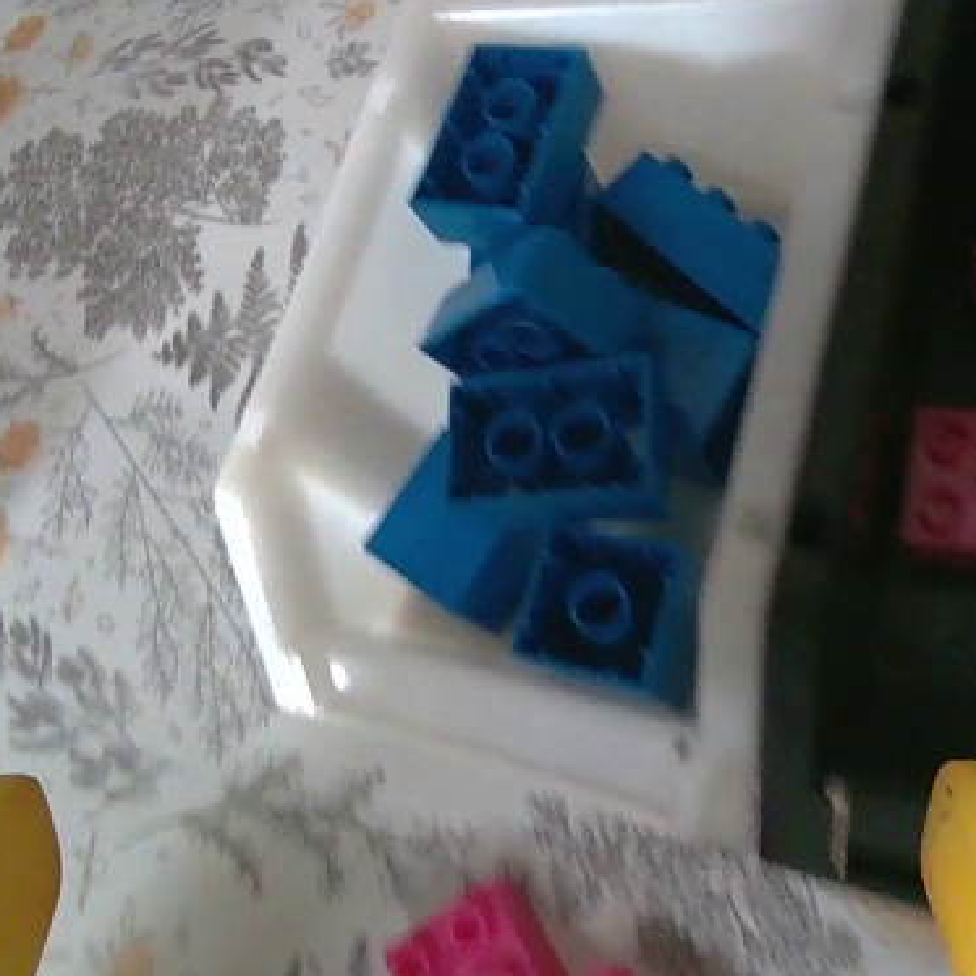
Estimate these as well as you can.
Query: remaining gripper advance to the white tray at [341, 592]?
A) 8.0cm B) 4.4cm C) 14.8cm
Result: C
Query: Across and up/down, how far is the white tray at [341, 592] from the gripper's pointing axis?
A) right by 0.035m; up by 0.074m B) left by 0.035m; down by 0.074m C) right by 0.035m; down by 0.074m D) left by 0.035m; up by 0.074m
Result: B
